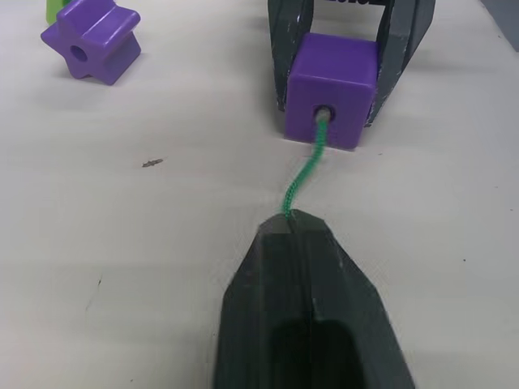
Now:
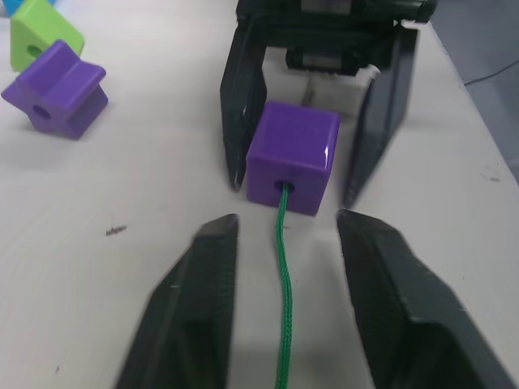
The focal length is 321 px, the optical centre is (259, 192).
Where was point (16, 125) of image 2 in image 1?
[51, 72]
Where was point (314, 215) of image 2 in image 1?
[352, 149]
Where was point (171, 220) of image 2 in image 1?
[207, 155]
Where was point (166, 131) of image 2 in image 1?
[199, 77]
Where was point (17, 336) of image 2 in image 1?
[60, 253]
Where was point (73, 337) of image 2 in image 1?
[113, 255]
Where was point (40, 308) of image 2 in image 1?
[81, 229]
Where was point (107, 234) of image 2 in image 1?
[143, 166]
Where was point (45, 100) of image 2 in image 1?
[83, 39]
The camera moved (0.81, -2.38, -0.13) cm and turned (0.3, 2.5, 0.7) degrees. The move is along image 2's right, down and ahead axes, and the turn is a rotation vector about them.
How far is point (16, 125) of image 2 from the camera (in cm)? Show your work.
In image 1: (51, 72)
Lens distortion: small
Without the rotation = (51, 72) rotated by (-0.3, -2.5, -0.7) degrees = (29, 73)
Disparity in y = 73 − 125 = -52 px
Pixels from centre = 73 − 192 = -119 px
Depth = (focal length × move down − pixels from centre × move ahead) / disparity = (321 × (-2.38) − (-119) × (-0.13)) / (-52) = (-763.98 − 15.47) / (-52) = -779.45 / (-52) = 15.0 cm
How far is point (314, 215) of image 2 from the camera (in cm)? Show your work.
In image 1: (352, 149)
Lens distortion: small
Without the rotation = (352, 149) rotated by (-0.3, -2.5, -0.7) degrees = (336, 150)
Disparity in y = 150 − 215 = -65 px
Pixels from centre = 150 − 192 = -42 px
Depth = (focal length × move down − pixels from centre × move ahead) / disparity = (321 × (-2.38) − (-42) × (-0.13)) / (-65) = (-763.98 − 5.46) / (-65) = -769.44 / (-65) = 11.8 cm
